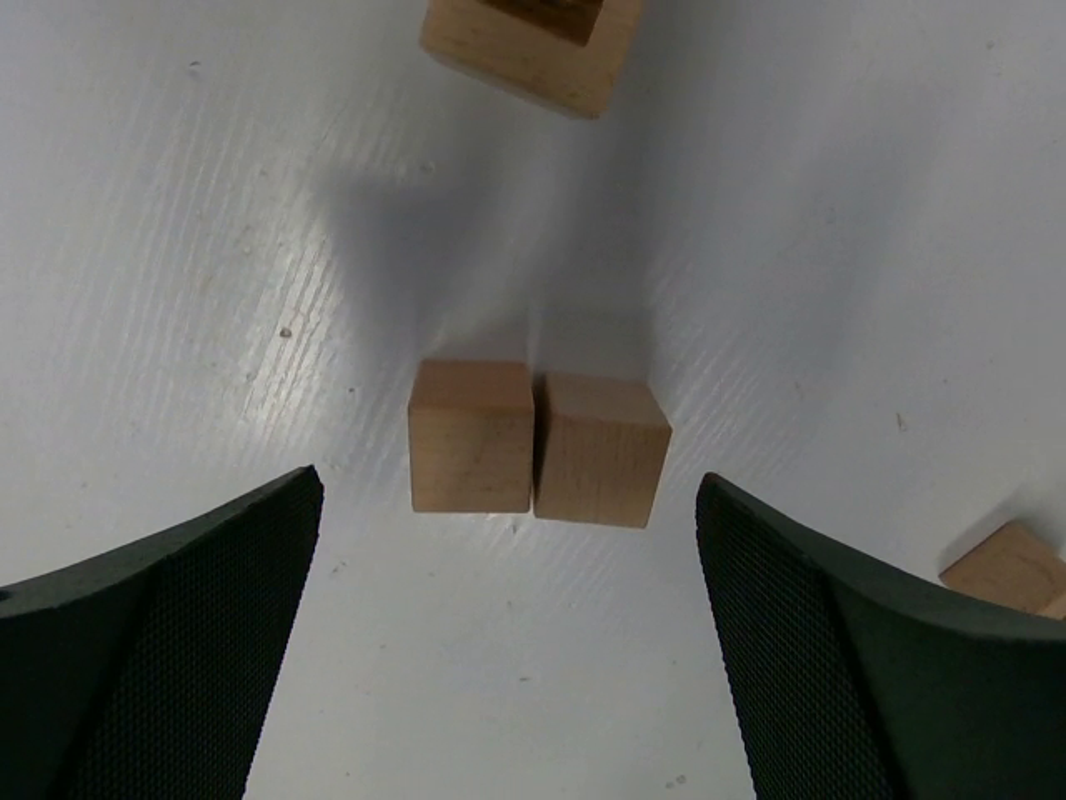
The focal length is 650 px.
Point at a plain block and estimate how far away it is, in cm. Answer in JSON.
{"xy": [557, 50], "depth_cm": 9.7}
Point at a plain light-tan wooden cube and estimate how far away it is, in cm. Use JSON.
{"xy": [472, 415], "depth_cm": 15.3}
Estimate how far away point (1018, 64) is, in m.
0.155
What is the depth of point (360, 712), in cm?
23.0
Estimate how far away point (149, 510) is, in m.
0.192
